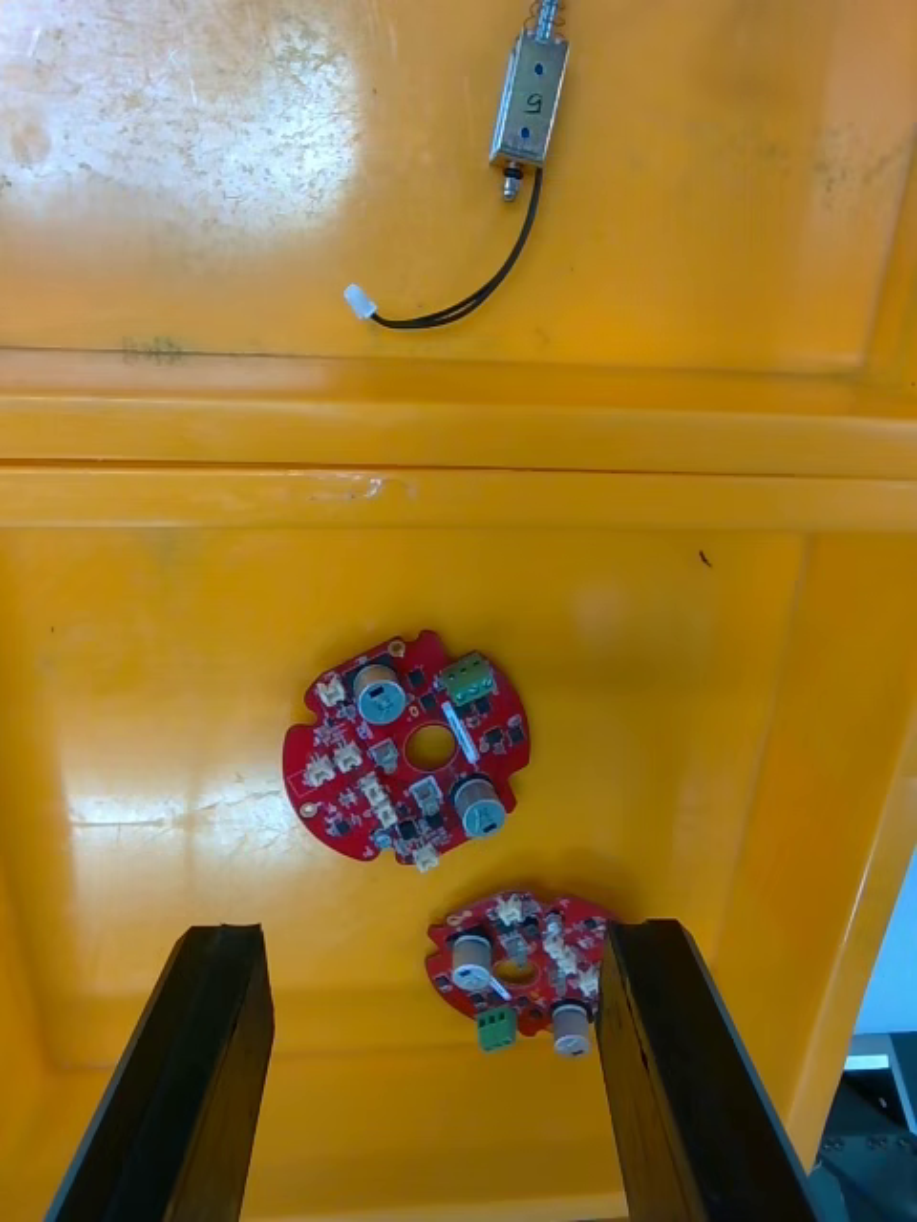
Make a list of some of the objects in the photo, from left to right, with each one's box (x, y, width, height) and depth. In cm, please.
- red circuit board: [283, 630, 246, 239], 27.2 cm
- red circuit board: [426, 892, 183, 145], 31.7 cm

